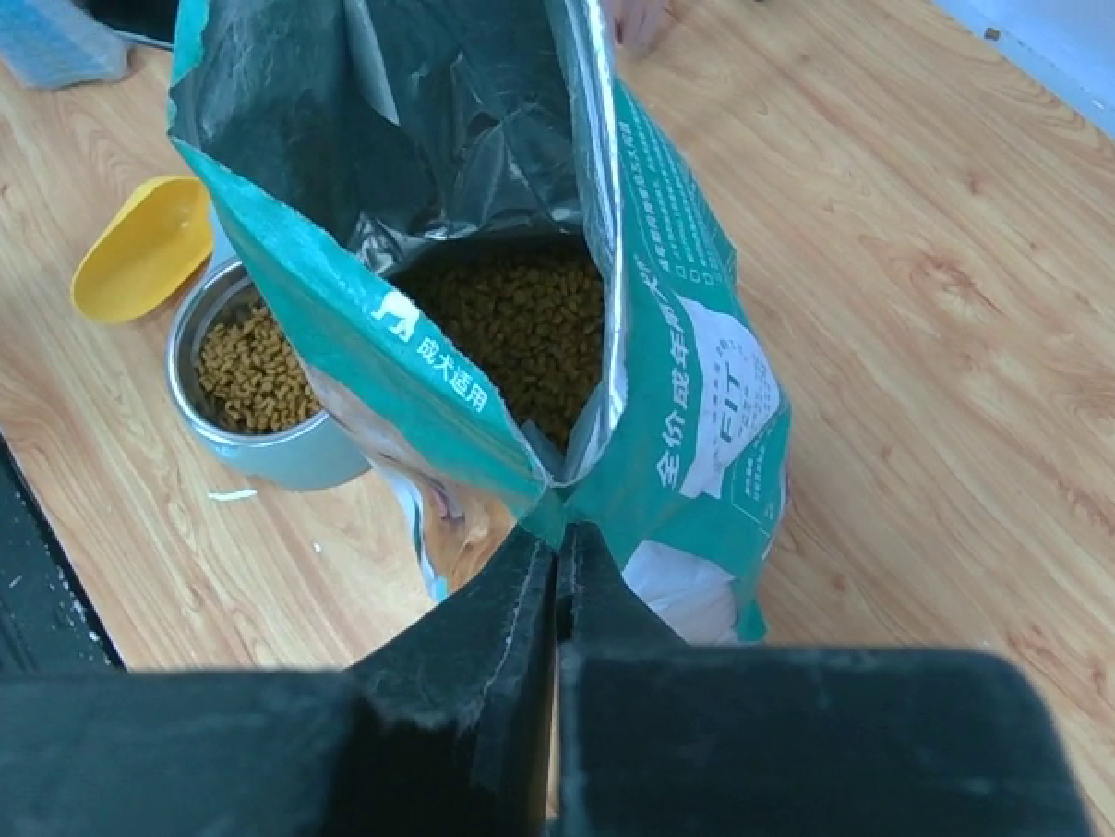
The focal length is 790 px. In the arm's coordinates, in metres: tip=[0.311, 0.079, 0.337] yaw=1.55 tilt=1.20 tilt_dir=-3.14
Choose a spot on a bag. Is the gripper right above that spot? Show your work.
Bag: pixel (412, 137)
Where the gripper would land: (560, 534)
Gap right in the image ~ -0.051 m
Gap up in the image ~ 0.128 m
Image right, in the arm's axes = (cos(yaw), sin(yaw)) = (cos(1.55), sin(1.55)) = (0.021, 1.000)
Image up, in the arm's axes = (-sin(yaw), cos(yaw)) = (-1.000, 0.021)
Move = gap right * image right + gap up * image up = -0.051 * (0.021, 1.000) + 0.128 * (-1.000, 0.021) = (-0.129, -0.048) m
Goal = tip + move = (0.311, 0.079) + (-0.129, -0.048) = (0.182, 0.031) m
Length of the move = sqrt((-0.129)**2 + (-0.048)**2) = 0.138 m
Lined up (within 0.02 m)? 0.138 >= 0.02, so no
